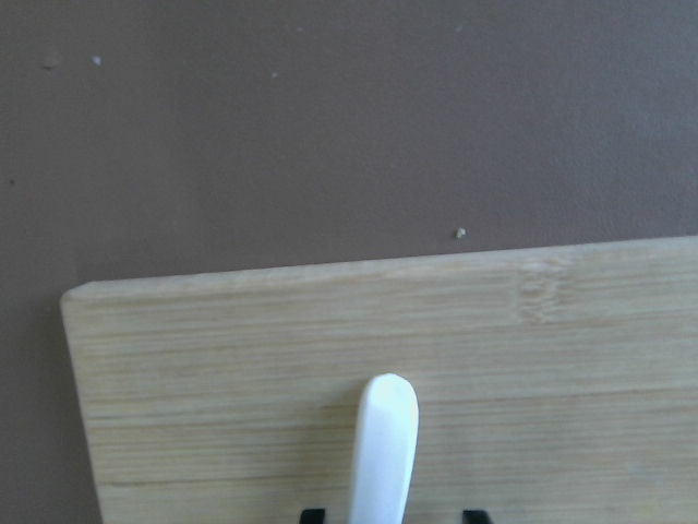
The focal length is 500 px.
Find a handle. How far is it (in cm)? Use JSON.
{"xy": [382, 459], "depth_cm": 13.8}
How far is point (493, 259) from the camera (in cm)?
14.5
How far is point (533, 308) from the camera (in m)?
0.145
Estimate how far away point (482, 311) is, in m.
0.146
